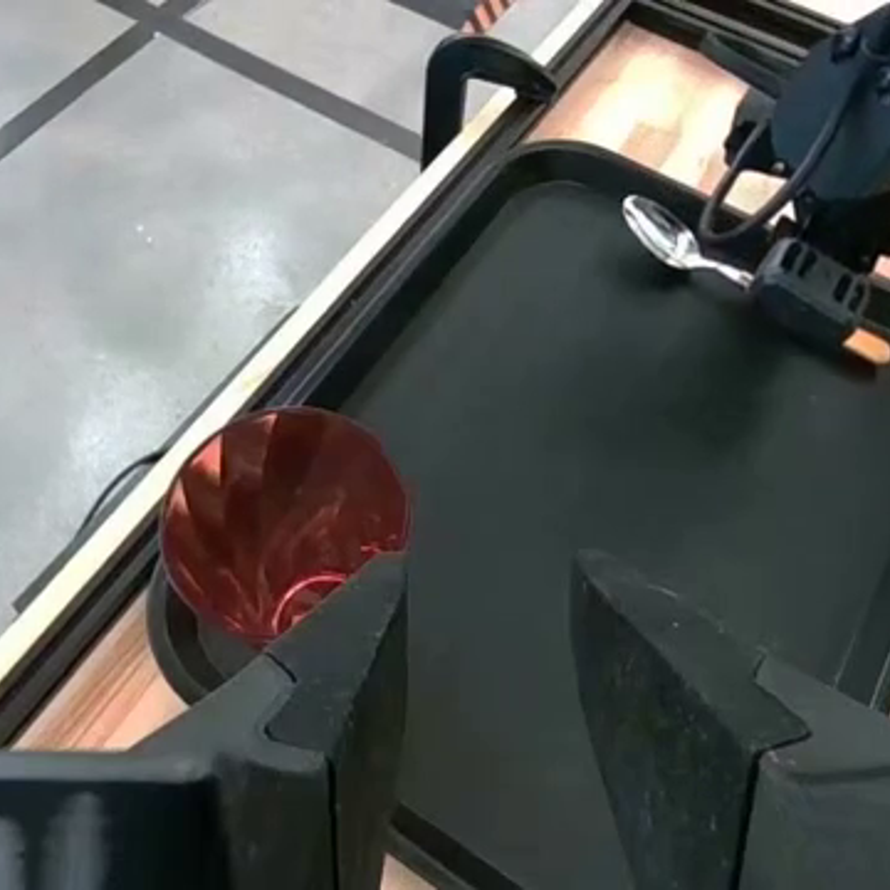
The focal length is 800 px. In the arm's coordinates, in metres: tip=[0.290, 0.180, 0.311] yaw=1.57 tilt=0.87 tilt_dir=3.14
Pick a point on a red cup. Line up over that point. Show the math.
Red cup: pixel (285, 508)
Where the gripper would land: (451, 820)
Offset right in the image ~ -0.071 m
Offset up in the image ~ 0.114 m
Image right, in the arm's axes = (cos(yaw), sin(yaw)) = (cos(1.57), sin(1.57)) = (0.001, 1.000)
Image up, in the arm's axes = (-sin(yaw), cos(yaw)) = (-1.000, 0.001)
Move = offset right * image right + offset up * image up = -0.071 * (0.001, 1.000) + 0.114 * (-1.000, 0.001) = (-0.114, -0.071) m
New position = tip + move = (0.290, 0.180) + (-0.114, -0.071) = (0.176, 0.109) m
Length of the move = sqrt((-0.114)**2 + (-0.071)**2) = 0.134 m
Lined up before the move (within 0.02 m)? 0.134 >= 0.02, so no
